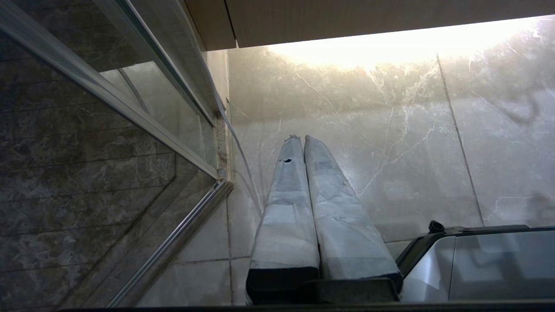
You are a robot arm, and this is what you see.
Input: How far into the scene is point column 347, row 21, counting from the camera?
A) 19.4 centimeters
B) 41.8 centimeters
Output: B
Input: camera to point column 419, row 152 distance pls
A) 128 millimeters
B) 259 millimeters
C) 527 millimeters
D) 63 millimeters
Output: C
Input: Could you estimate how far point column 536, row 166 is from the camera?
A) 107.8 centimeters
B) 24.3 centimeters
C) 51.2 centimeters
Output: C
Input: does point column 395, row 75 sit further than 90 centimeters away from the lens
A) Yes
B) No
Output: B
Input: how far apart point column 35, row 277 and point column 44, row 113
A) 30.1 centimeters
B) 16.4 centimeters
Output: A
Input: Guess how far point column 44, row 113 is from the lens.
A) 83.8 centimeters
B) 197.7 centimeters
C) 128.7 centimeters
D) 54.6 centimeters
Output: D
